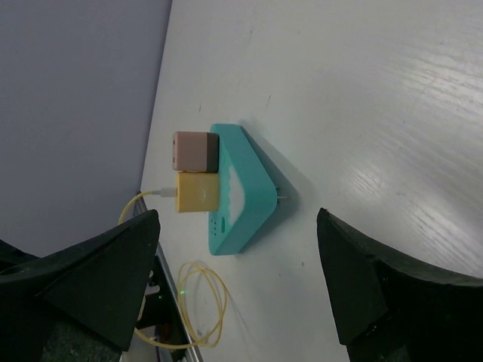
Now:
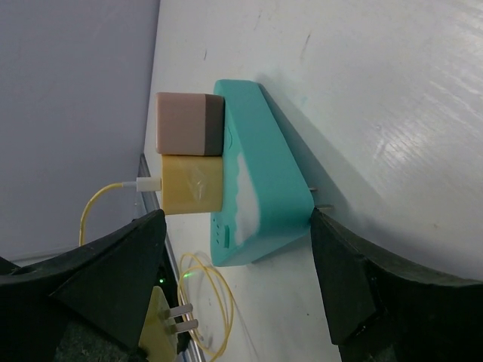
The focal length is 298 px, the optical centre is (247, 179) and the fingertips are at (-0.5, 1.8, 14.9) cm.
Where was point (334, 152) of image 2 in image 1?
[289, 164]
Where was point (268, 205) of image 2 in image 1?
[250, 192]
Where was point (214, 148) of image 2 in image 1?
[213, 166]
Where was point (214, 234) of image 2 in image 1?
[212, 230]
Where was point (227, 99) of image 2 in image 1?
[221, 135]
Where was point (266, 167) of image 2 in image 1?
[248, 172]
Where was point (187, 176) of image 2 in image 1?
[195, 185]
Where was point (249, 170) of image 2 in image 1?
[237, 174]
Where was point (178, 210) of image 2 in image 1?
[188, 208]
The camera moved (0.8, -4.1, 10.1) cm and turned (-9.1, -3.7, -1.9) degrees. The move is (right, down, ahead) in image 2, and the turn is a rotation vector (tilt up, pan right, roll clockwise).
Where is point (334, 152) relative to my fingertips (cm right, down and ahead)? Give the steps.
Same point in image 1: (289, 164)
Lens distortion: small
Corrected for the turn = (289, 164) rotated by (9.1, 3.7, 1.9) degrees = (311, 117)
Parallax in y = 117 − 152 = -35 px
Pixels from centre = 117 − 179 = -62 px
Depth = (focal length × move down − pixels from centre × move ahead) ÷ parallax = (298 × (-4.1) − (-62) × 10.1) ÷ (-35) = (-1221.8 − (-626.2)) ÷ (-35) = -595.6 ÷ (-35) = 17.0 cm
Right of the camera = (x − centre x) × depth ÷ focal length = (334 − 247) × 17.0 ÷ 298 = 5.0 cm
Down from the camera = (y − centre y) × depth ÷ focal length = (152 − 179) × 17.0 ÷ 298 = -1.5 cm
Offset = (right, down, depth) − fingertips = (5.0, -1.5, 17.0) − (-0.5, 1.8, 14.9) = (5.5, -3.3, 2.1) cm
Between the fingers? no
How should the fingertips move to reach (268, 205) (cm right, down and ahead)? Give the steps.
Same point in image 1: (250, 192)
Lens distortion: small
Corrected for the turn = (250, 192) rotated by (9.1, 3.7, 1.9) degrees = (270, 145)
Parallax in y = 145 − 205 = -60 px
Pixels from centre = 145 − 179 = -34 px
Depth = (focal length × move down − pixels from centre × move ahead) ÷ parallax = (298 × (-4.1) − (-34) × 10.1) ÷ (-60) = (-1221.8 − (-343.4)) ÷ (-60) = -878.4 ÷ (-60) = 14.6 cm
Right of the camera = (x − centre x) × depth ÷ focal length = (268 − 247) × 14.6 ÷ 298 = 1.0 cm
Down from the camera = (y − centre y) × depth ÷ focal length = (205 − 179) × 14.6 ÷ 298 = 1.3 cm
Offset = (right, down, depth) − fingertips = (1.0, 1.3, 14.6) − (-0.5, 1.8, 14.9) = (1.5, -0.5, -0.3) cm
Between the fingers? yes
